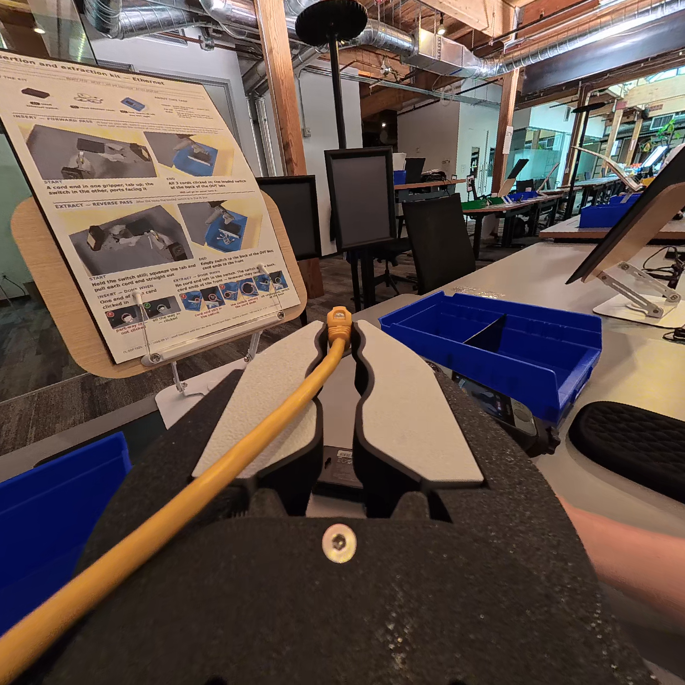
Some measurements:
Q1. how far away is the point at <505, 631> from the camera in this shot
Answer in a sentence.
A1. I'd say 4.1 centimetres.

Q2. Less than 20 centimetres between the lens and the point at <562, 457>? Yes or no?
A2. No

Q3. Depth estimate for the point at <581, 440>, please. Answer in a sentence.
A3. It's roughly 35.2 centimetres from the lens.

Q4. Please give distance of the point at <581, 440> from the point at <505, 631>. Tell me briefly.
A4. Looks like 42.0 centimetres.

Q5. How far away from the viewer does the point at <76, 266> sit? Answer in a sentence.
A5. I'd estimate 35.0 centimetres.

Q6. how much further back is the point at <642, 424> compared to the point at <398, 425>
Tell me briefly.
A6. Something like 27.9 centimetres.

